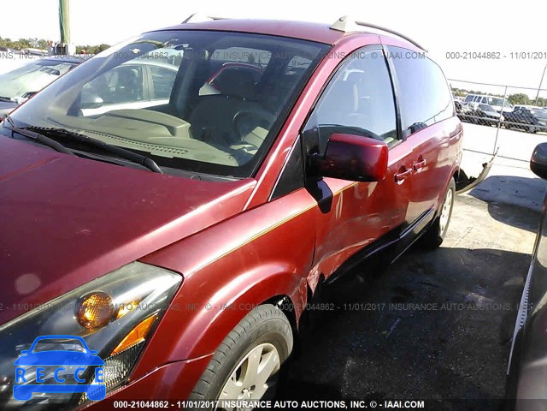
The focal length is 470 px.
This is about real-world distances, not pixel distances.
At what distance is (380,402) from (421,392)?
0.27 m

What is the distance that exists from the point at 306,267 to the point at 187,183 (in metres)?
0.70

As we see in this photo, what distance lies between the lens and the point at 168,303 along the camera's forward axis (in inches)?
59.2

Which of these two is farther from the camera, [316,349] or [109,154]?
[316,349]

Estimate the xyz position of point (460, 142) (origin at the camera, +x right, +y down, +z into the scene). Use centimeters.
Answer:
(174, -59, 437)

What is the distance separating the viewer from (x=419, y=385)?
2676 millimetres

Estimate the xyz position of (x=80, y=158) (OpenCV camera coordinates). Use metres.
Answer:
(-0.83, -0.20, 2.02)

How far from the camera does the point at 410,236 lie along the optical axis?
11.5ft

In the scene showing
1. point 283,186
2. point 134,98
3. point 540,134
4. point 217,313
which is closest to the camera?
point 217,313

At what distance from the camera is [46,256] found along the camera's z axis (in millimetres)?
1470

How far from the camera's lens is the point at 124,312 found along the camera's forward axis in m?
1.44

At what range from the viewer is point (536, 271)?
2309mm

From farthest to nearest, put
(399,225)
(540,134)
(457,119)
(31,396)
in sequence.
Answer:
(540,134) → (457,119) → (399,225) → (31,396)

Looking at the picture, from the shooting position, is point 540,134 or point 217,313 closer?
point 217,313

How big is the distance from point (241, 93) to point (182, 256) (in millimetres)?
1084

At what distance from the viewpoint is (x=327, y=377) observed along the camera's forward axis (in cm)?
268

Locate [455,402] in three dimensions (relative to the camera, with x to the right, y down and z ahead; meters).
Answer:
(1.01, 1.08, 2.58)

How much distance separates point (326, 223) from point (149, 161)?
88cm

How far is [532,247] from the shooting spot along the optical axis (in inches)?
194

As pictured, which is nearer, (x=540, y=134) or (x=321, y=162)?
(x=321, y=162)

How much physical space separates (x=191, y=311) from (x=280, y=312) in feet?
1.78

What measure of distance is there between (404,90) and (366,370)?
1848 millimetres

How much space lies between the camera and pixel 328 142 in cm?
212
